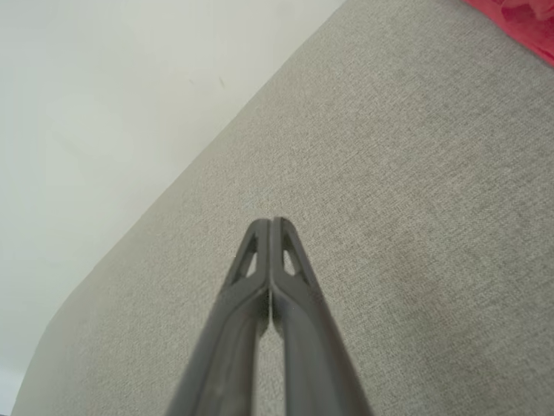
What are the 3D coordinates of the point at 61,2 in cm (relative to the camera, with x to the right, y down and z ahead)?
(-30.0, -28.7, 51.1)

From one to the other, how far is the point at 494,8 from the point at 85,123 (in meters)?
0.61

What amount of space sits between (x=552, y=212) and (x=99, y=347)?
0.40m

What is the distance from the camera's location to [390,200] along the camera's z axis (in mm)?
191

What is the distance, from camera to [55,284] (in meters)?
0.84

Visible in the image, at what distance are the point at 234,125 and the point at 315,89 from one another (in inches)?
5.88

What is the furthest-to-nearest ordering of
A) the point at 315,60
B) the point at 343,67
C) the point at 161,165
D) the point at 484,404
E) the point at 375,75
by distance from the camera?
the point at 161,165 → the point at 315,60 → the point at 343,67 → the point at 375,75 → the point at 484,404

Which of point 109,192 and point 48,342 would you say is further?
point 109,192

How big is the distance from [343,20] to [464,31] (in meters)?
0.17

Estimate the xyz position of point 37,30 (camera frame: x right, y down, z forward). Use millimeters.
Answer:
(-346, -257, 529)

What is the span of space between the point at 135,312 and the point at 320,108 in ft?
0.83

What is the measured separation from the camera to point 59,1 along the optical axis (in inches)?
20.09

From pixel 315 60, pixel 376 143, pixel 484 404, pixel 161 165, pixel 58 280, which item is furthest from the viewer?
pixel 58 280

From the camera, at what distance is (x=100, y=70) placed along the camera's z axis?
0.57m

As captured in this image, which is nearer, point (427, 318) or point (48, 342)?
point (427, 318)

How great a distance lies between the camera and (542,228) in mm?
136

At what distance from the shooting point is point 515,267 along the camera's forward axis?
136mm

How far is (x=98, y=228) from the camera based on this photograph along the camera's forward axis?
753mm

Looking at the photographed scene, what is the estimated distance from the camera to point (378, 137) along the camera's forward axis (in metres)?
0.22

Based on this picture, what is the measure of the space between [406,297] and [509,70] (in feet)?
0.40

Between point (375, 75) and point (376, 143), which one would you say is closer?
point (376, 143)

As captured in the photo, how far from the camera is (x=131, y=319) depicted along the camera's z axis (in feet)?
1.13

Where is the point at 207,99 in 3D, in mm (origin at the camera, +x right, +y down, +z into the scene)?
(-115, -181, 613)
